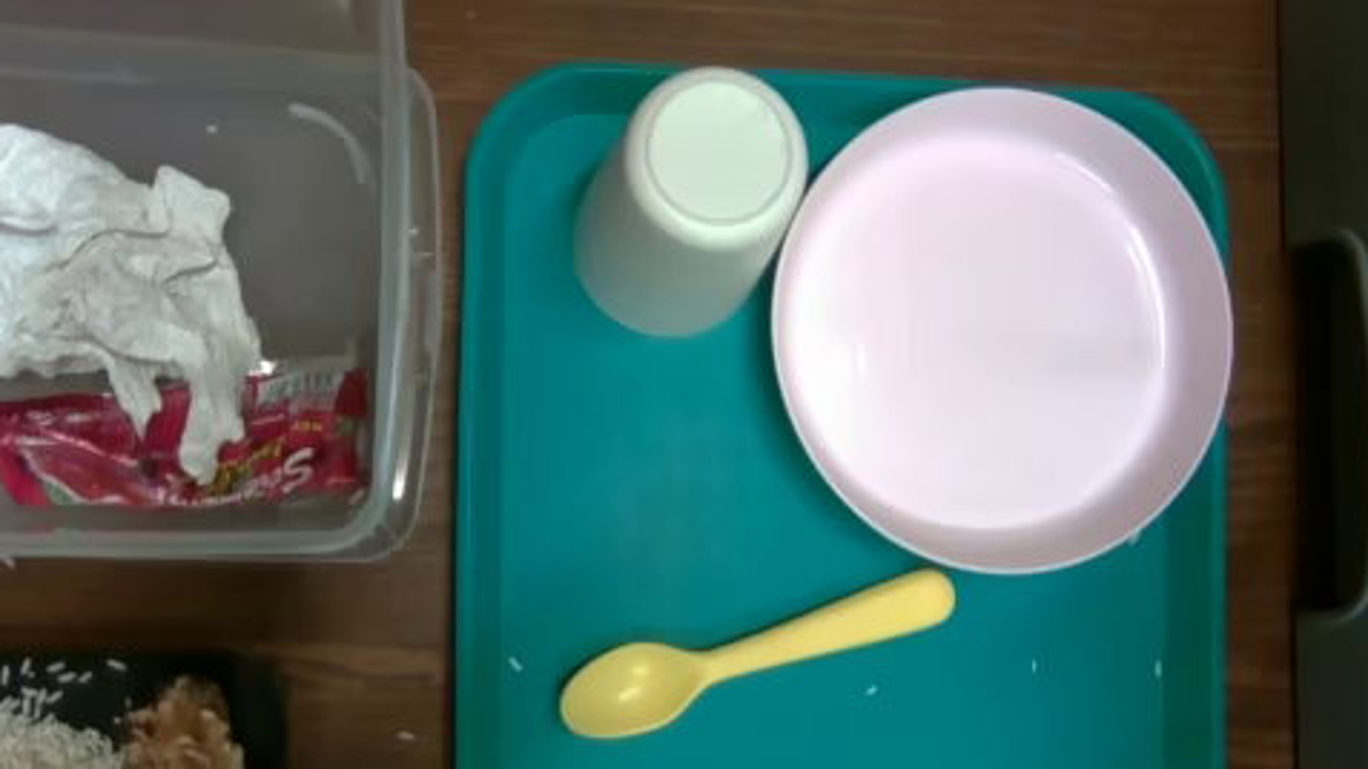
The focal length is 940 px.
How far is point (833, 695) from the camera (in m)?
0.37
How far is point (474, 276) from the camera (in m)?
0.35
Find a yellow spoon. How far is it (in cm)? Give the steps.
Position in the image: (635, 687)
Endpoints: (563, 707), (950, 609)
Size in pixels = √((950 - 563)² + (707 - 609)²) = 399 px
Real size ≈ 15.6 cm
Depth = focal length × real size / size in pixels = 940 × 15.6 / 399 = 36.8 cm
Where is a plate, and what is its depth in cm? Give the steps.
Position in the image: (1005, 299)
Endpoints: (1002, 90), (1002, 569)
Size in pixels = 569 - 90 = 479 px
Real size ≈ 18.7 cm
Depth = focal length × real size / size in pixels = 940 × 18.7 / 479 = 36.7 cm
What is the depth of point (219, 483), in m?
0.30
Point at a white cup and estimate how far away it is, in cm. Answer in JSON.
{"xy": [698, 185], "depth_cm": 27.9}
